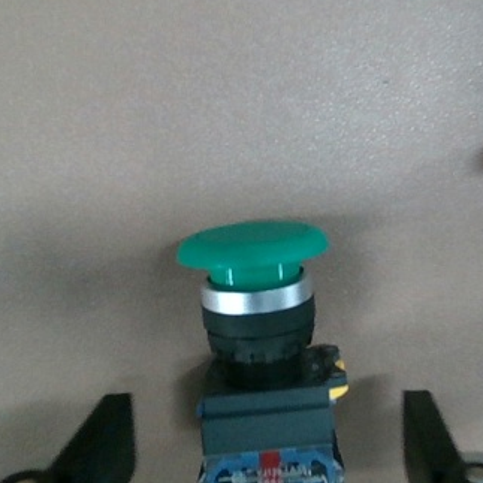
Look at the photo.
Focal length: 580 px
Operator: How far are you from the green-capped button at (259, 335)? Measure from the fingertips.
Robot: ~3.4 cm
